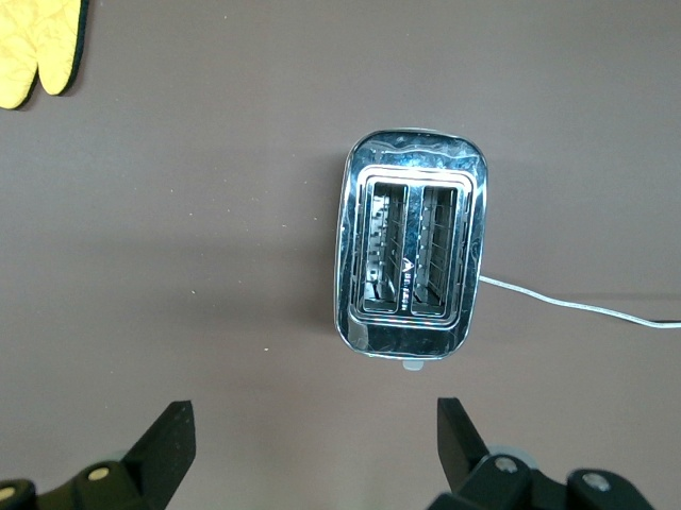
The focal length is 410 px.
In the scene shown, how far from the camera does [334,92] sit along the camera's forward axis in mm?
593

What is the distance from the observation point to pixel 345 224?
1.432 feet

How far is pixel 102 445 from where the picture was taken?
2.223 ft

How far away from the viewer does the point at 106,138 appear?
606mm

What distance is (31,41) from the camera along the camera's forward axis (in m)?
0.576

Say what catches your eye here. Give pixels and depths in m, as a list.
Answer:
- toaster (413,260): 0.435 m

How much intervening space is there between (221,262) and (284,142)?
0.672 ft

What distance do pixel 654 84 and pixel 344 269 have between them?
0.533m

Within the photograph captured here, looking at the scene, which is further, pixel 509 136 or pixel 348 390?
pixel 348 390

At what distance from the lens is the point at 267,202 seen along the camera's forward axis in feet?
2.022

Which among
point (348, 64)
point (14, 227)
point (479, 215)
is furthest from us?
point (14, 227)

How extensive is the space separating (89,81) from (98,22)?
8.2cm

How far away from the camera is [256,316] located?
64.1 cm

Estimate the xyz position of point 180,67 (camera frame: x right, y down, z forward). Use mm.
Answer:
(-236, -274, 592)

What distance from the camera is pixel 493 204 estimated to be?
610 millimetres

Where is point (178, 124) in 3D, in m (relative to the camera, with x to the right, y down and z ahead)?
(-0.243, -0.194, 0.603)

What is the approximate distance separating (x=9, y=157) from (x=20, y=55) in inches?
5.78

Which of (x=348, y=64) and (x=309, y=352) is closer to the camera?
(x=348, y=64)
